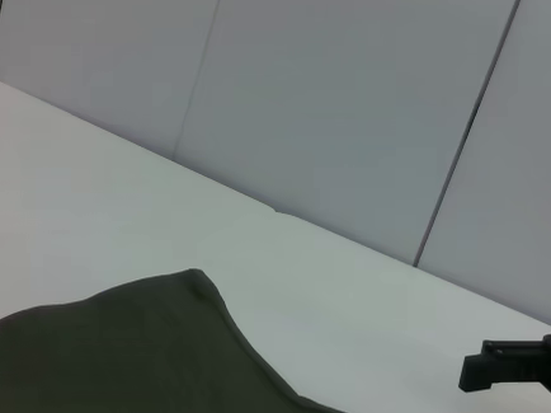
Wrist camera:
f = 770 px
If you measured from the camera, would the surface at <340, 168> or the surface at <172, 219> be closer? Tell me briefly.
The surface at <172, 219>, it seems.
From where the camera stands, is the surface at <461, 301> or the surface at <216, 34> closer? Tell me briefly.
The surface at <461, 301>, by the look of it.
Who's farther from the camera here, the surface at <512, 42> or the surface at <74, 308>? Answer in a sentence.
I'd go with the surface at <512, 42>.
